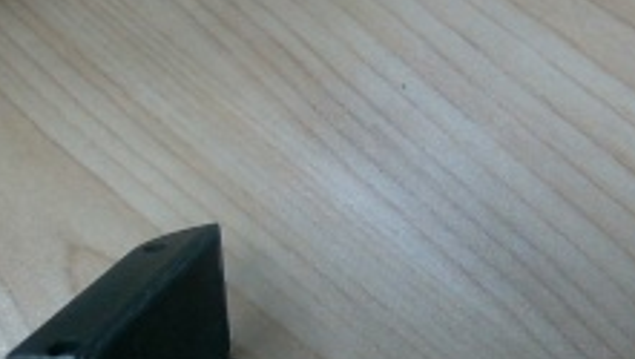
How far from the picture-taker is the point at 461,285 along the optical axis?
10.3 centimetres

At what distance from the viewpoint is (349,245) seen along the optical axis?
0.361 feet

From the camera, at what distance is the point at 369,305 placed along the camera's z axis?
104 mm

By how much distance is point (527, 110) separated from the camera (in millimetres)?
120

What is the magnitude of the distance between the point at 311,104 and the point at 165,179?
0.03 metres

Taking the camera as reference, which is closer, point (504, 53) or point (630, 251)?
point (630, 251)

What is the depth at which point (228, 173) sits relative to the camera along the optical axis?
0.12m

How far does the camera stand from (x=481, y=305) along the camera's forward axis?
10.1 centimetres

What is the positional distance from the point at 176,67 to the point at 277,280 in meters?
0.05

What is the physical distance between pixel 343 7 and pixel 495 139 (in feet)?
0.16

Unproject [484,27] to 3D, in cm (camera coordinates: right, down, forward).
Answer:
(3.6, -3.3, 13.4)

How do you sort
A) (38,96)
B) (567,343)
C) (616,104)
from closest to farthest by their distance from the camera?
1. (567,343)
2. (616,104)
3. (38,96)

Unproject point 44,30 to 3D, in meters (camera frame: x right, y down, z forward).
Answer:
(-0.058, -0.032, 0.149)

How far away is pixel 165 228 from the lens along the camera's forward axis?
0.12 metres

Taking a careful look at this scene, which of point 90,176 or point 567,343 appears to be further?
point 90,176

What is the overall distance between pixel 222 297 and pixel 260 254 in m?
0.02

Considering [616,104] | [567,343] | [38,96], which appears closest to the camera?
[567,343]

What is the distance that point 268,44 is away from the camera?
13.8 centimetres

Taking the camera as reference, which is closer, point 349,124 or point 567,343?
point 567,343

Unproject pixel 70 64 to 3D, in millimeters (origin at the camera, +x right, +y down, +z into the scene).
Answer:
(-51, -24, 142)

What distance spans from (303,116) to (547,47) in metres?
0.05

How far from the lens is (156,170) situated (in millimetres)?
124

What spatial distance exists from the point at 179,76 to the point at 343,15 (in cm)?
3.7
